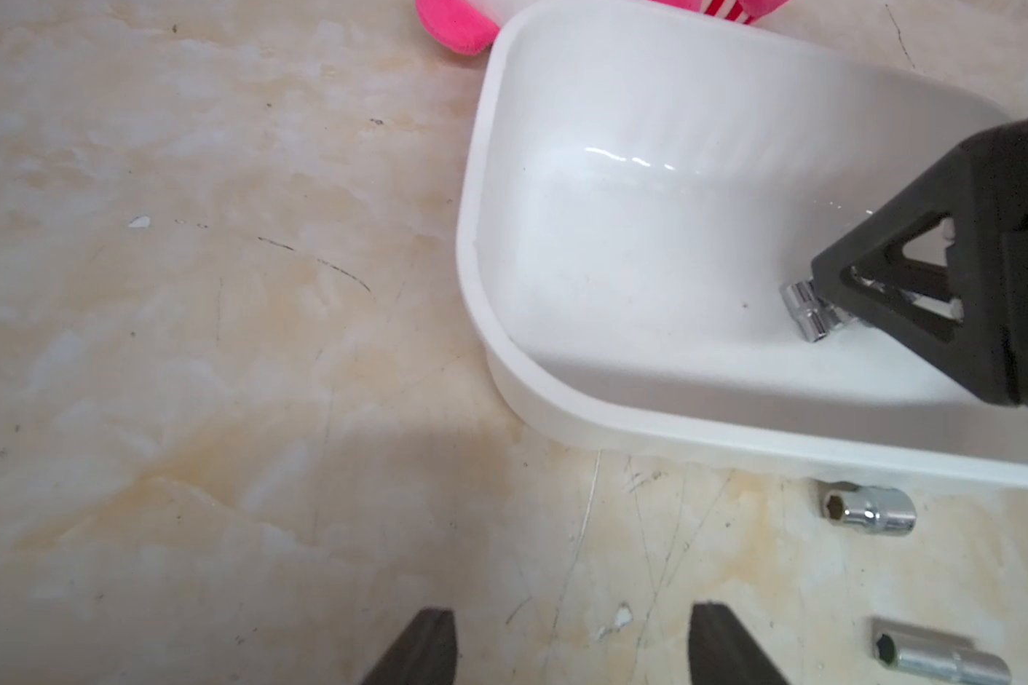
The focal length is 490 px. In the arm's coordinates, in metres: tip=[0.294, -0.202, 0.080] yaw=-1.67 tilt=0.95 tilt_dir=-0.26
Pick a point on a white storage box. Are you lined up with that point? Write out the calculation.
White storage box: at (686, 148)
Going straight down, the gripper lands at: (522, 626)
Offset right in the image ≈ 0.069 m
Offset up in the image ≈ 0.192 m
Image right, in the arm's axes = (cos(yaw), sin(yaw)) = (cos(-1.67), sin(-1.67)) = (-0.099, -0.995)
Image up, in the arm's axes = (-sin(yaw), cos(yaw)) = (0.995, -0.099)
Move = offset right * image right + offset up * image up = 0.069 * (-0.099, -0.995) + 0.192 * (0.995, -0.099) = (0.184, -0.088) m
Target = tip + move = (0.294, -0.202) + (0.184, -0.088) = (0.478, -0.290) m
Length of the move = sqrt(0.184^2 + (-0.088)^2) = 0.204 m
Lined up (within 0.02 m)? 0.204 >= 0.02, so no
